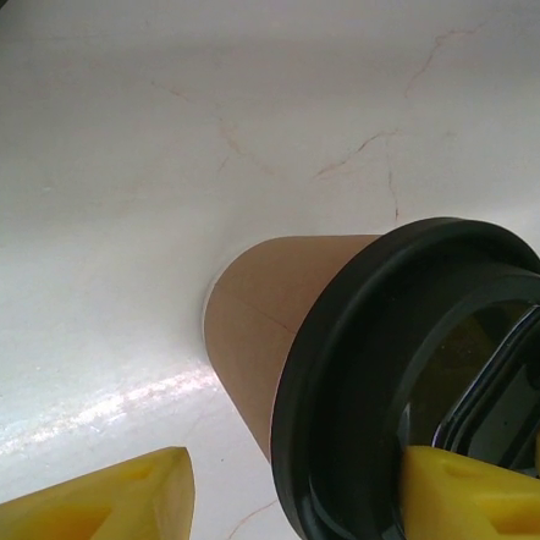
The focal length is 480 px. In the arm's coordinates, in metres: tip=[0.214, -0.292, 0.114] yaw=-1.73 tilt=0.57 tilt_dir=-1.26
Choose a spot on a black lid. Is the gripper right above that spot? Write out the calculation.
Black lid: pixel (442, 341)
Spot straight below the gripper: (295, 471)
Error right in the image ≈ 0.024 m
Error up in the image ≈ 0.025 m
Image right, in the arm's axes = (cos(yaw), sin(yaw)) = (cos(-1.73), sin(-1.73)) = (-0.159, -0.987)
Image up, in the arm's axes = (-sin(yaw), cos(yaw)) = (0.987, -0.159)
Move = error right × image right + error up × image up = 0.024 × (-0.159, -0.987) + 0.025 × (0.987, -0.159) = (0.021, -0.028) m
Goal = tip + move = (0.214, -0.292) + (0.021, -0.028) = (0.235, -0.320) m
Length of the move = √(0.021² + (-0.028)²) = 0.035 m
Lined up (within 0.02 m)? 0.035 ≥ 0.02, so no
